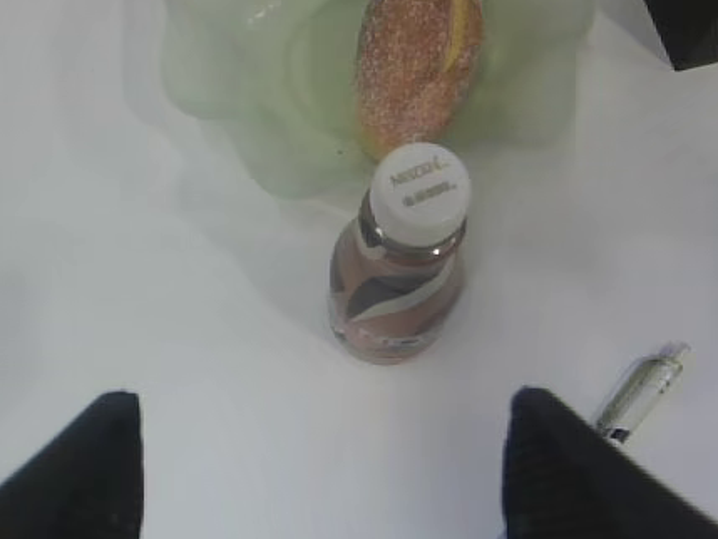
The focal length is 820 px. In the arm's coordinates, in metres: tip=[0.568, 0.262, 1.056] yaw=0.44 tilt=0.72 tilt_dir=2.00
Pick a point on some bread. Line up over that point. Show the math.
Bread: at (420, 32)
Going straight down, the gripper lands at: (307, 508)
Error right in the picture ≈ 0.052 m
Error up in the picture ≈ 0.216 m
Picture right, in the arm's axes = (cos(yaw), sin(yaw)) = (cos(0.44), sin(0.44)) = (0.905, 0.426)
Picture up, in the arm's axes = (-sin(yaw), cos(yaw)) = (-0.426, 0.905)
Move = error right × picture right + error up × picture up = 0.052 × (0.905, 0.426) + 0.216 × (-0.426, 0.905) = (-0.045, 0.218) m
Goal = tip + move = (0.568, 0.262) + (-0.045, 0.218) = (0.523, 0.480) m
Length of the move = √((-0.045)² + 0.218²) = 0.223 m
Lined up to begin with (within 0.02 m)? 0.223 ≥ 0.02, so no
